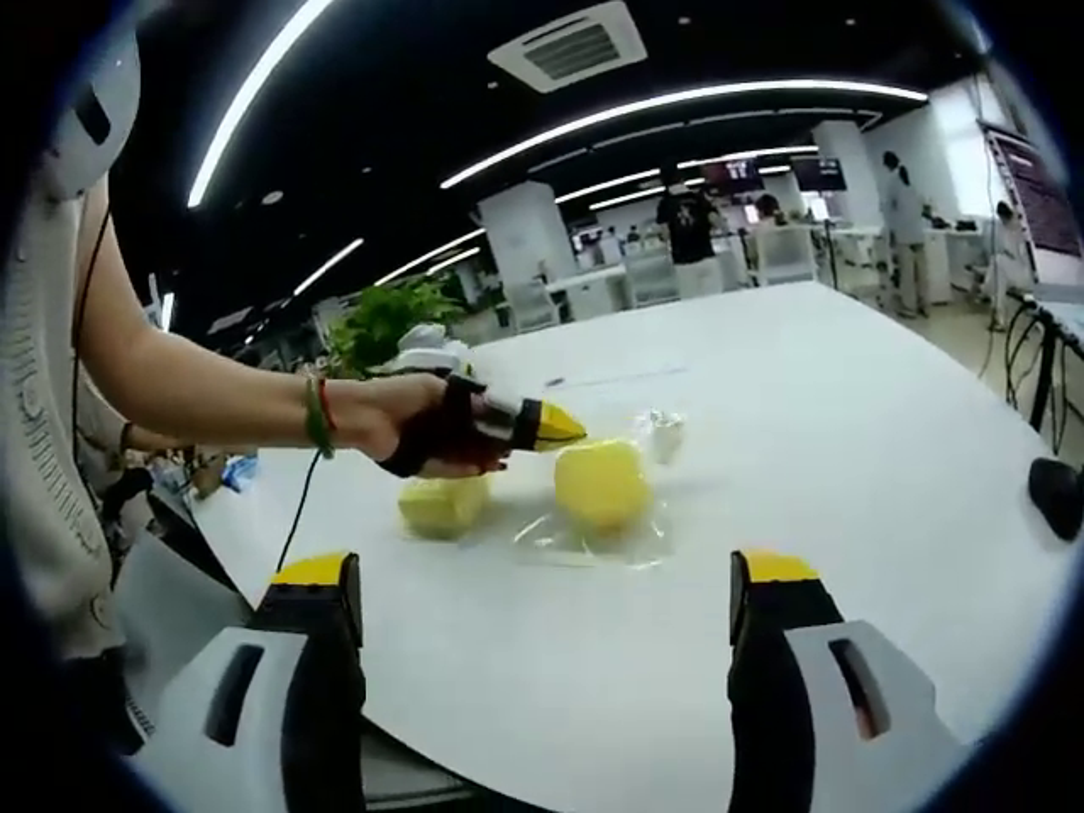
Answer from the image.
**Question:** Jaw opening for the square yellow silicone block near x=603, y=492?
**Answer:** 7.2 centimetres

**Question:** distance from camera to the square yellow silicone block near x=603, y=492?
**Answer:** 27.8 centimetres

